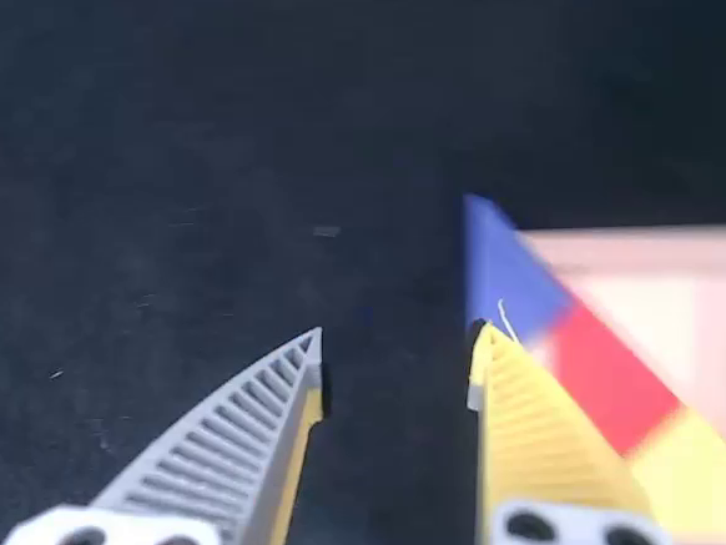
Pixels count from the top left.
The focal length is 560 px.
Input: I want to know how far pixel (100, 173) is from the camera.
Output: About 20.6 cm
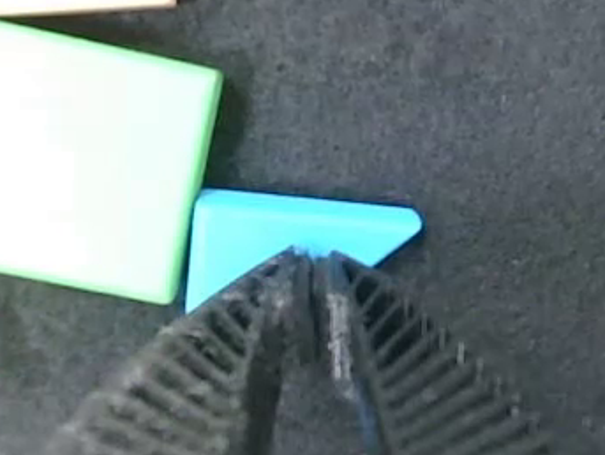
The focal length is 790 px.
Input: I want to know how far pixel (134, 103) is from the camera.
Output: About 12.0 cm
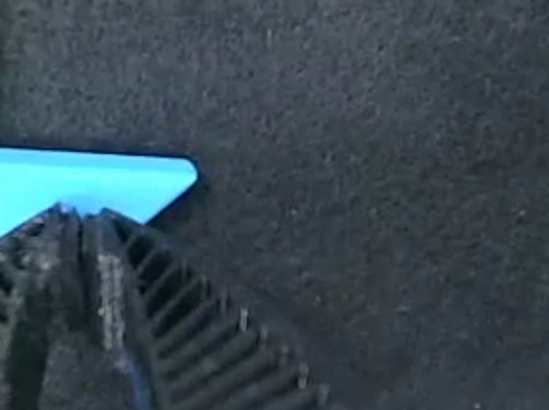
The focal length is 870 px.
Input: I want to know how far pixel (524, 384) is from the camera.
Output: About 14.7 cm
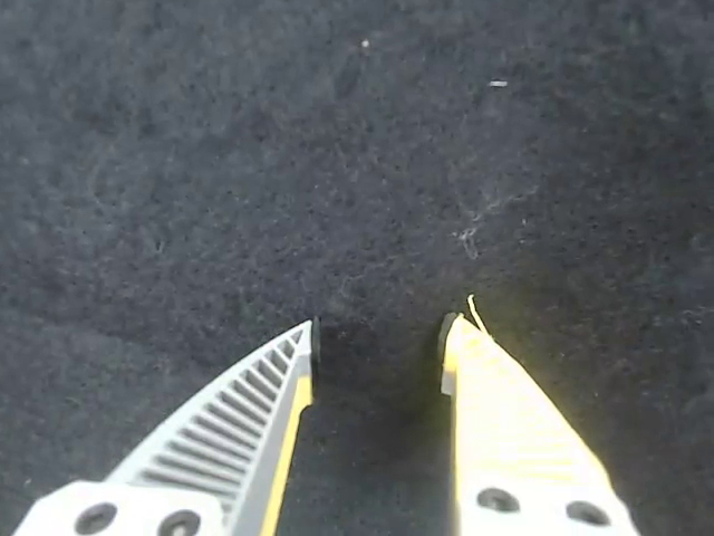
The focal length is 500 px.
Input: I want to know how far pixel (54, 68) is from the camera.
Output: About 11.7 cm
